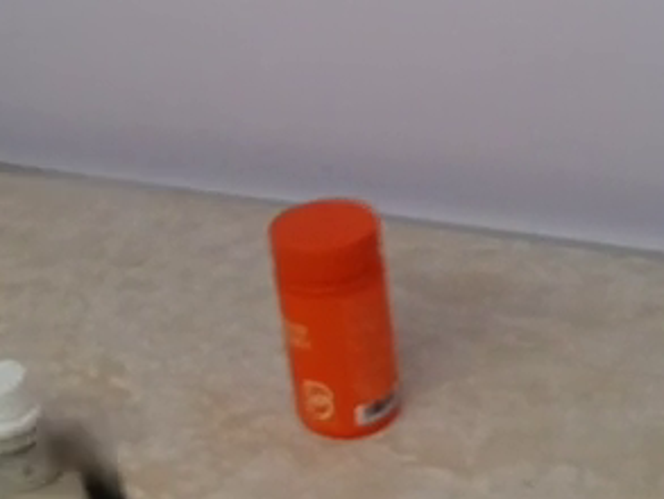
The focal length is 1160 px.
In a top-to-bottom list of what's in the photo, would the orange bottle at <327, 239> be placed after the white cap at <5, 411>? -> No
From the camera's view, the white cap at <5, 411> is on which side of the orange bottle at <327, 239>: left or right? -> Left
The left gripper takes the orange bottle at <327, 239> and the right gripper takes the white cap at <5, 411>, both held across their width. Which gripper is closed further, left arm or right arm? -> Right arm
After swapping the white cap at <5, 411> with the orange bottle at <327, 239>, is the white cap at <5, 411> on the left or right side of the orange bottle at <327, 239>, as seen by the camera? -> Right
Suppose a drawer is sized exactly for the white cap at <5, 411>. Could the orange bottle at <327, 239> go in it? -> No
